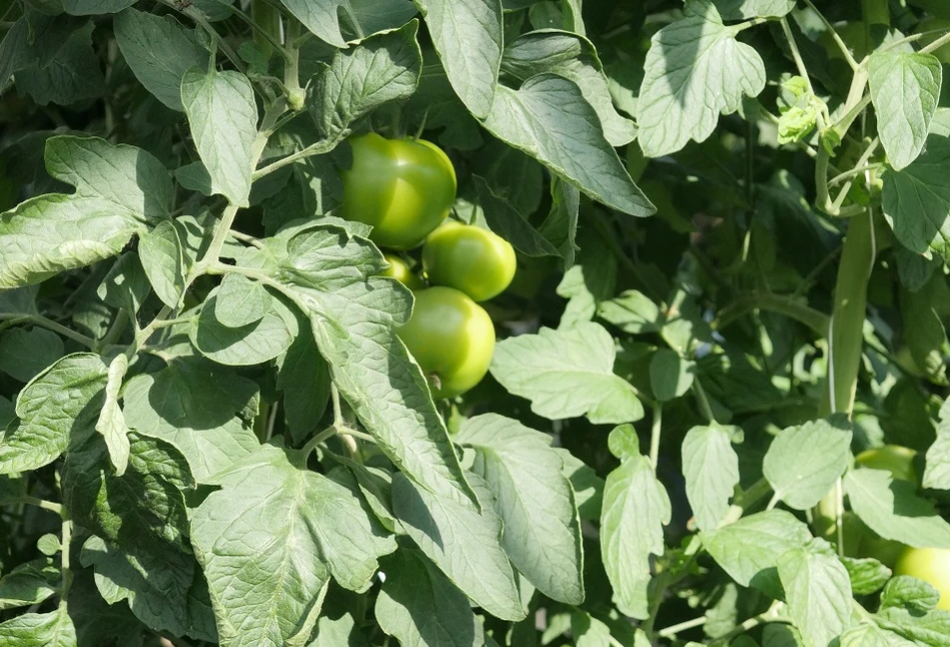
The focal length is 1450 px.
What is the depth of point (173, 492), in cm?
68.5
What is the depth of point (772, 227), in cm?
110.5
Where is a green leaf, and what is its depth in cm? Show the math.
Position in the image: (368, 347)
Endpoints: (304, 228), (448, 495)
Span in the image = √((448 − 304)² + (495 − 228)²) = 303 px
Actual span ≈ 14.2 cm
Depth = focal length × actual span ÷ span in the image = 1450 × 14.2 ÷ 303 = 68.0 cm
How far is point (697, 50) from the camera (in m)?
0.824
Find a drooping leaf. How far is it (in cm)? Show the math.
Position in the image: (567, 375)
Endpoints: (495, 349), (641, 405)
Span in the image = √((641 − 495)² + (405 − 349)²) = 156 px
Actual span ≈ 10.0 cm
Depth = focal length × actual span ÷ span in the image = 1450 × 10.0 ÷ 156 = 92.9 cm
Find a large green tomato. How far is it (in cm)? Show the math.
Position in the image: (397, 188)
Endpoints: (349, 142), (439, 223)
Span in the image = √((439 − 349)² + (223 − 142)²) = 121 px
Actual span ≈ 6.6 cm
Depth = focal length × actual span ÷ span in the image = 1450 × 6.6 ÷ 121 = 79.1 cm
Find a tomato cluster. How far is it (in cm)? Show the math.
Position in the image: (447, 255)
Endpoints: (379, 135), (480, 380)
Span in the image = √((480 − 379)² + (380 − 135)²) = 265 px
Actual span ≈ 14.9 cm
Depth = focal length × actual span ÷ span in the image = 1450 × 14.9 ÷ 265 = 81.5 cm
